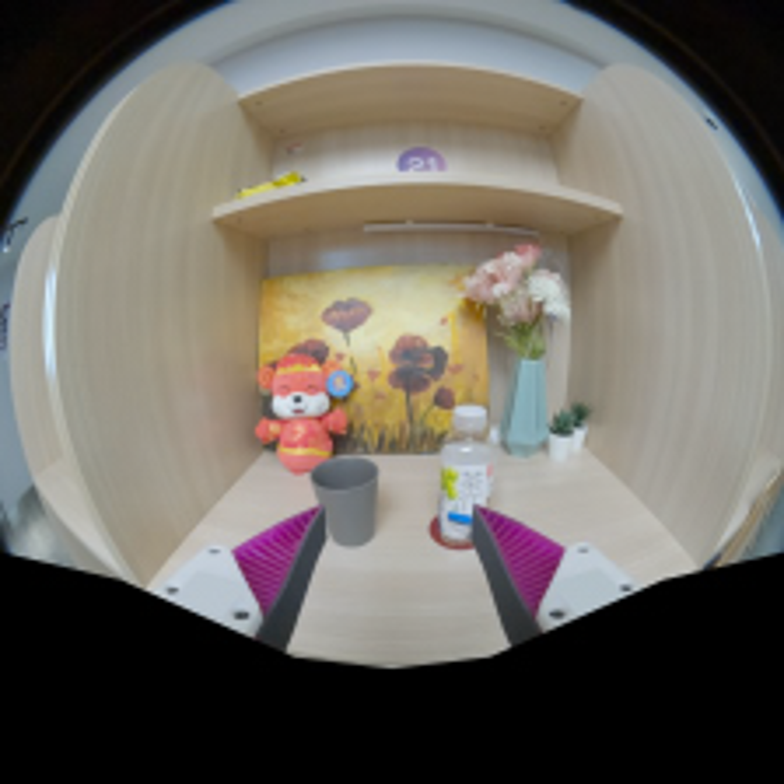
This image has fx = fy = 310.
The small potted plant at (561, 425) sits 22.0 in from the camera.
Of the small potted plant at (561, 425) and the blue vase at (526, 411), the small potted plant is less tall.
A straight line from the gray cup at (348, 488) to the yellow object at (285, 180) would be 20.5 in long.
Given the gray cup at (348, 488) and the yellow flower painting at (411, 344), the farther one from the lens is the yellow flower painting.
